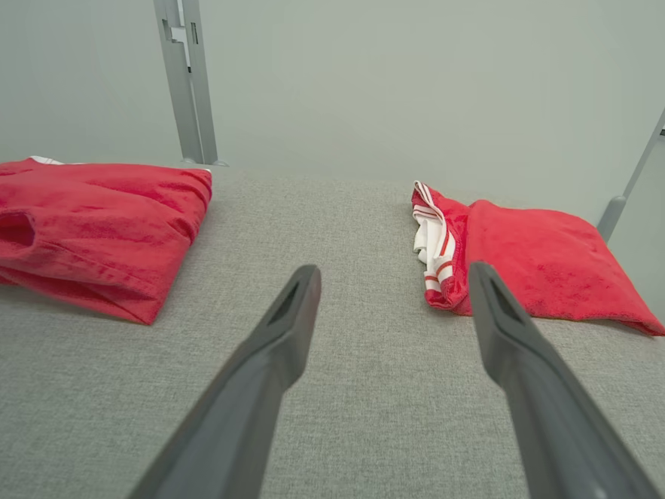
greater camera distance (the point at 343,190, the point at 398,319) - The point at 343,190.
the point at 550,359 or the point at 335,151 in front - The point at 550,359.
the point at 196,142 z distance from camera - 82.1 centimeters.
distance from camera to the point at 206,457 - 6.0 centimeters.
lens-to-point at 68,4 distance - 69.0 centimeters.
